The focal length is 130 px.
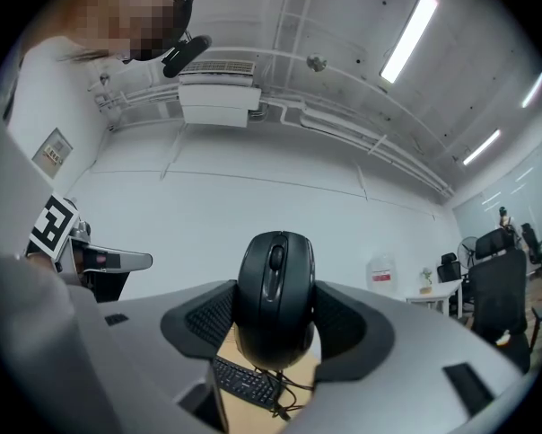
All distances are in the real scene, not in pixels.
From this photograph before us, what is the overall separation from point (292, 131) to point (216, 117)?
120.8 cm

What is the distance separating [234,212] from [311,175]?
41.18 inches

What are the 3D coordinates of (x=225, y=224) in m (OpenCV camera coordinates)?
(-0.411, 0.066, 1.195)

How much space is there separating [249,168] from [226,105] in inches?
32.51

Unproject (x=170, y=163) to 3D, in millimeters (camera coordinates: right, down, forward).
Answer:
(-1223, -641, 1378)

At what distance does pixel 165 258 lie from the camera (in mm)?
973

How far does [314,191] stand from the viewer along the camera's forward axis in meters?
1.513

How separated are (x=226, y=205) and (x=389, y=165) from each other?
3175 millimetres

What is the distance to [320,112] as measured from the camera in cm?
125.3

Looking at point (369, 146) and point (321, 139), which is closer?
point (369, 146)

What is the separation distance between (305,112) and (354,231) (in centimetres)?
144.4

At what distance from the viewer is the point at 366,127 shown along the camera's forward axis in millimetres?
1376

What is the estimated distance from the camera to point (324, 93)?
5.276ft

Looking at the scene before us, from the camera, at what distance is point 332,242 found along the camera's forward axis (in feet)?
4.200

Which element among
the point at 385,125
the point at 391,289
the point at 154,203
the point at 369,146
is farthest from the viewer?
the point at 385,125

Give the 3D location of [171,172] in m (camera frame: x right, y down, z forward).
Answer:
(-1.153, -0.517, 1.333)

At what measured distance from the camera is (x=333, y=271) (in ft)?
3.788

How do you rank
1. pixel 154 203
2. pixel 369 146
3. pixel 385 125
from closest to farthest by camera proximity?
pixel 154 203 < pixel 369 146 < pixel 385 125

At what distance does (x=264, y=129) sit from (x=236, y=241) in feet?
5.753

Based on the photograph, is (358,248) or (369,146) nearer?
(358,248)

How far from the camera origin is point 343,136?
1462 mm

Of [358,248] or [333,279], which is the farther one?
[358,248]

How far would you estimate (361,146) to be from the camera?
1555 millimetres
